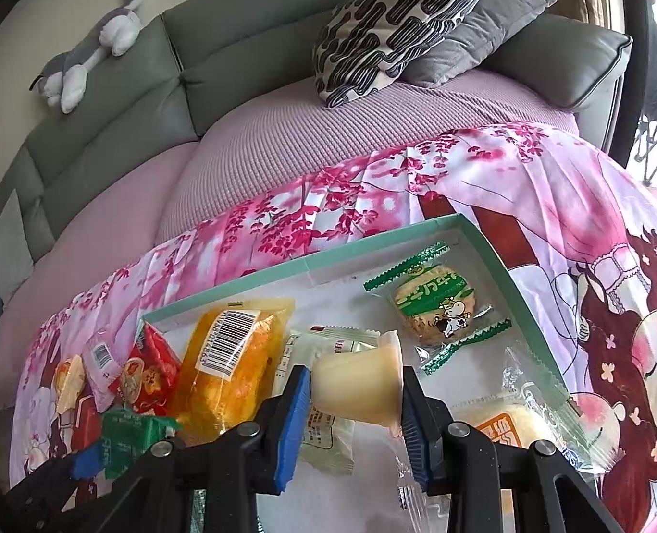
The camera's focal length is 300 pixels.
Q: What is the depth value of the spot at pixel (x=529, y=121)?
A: Around 329mm.
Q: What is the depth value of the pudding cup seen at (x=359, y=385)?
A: Around 101mm.
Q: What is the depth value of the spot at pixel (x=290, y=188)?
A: Around 337mm.
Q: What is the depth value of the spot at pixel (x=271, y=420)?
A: Around 79mm.
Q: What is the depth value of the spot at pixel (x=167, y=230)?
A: Around 418mm.
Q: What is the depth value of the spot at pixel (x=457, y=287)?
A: Around 167mm.
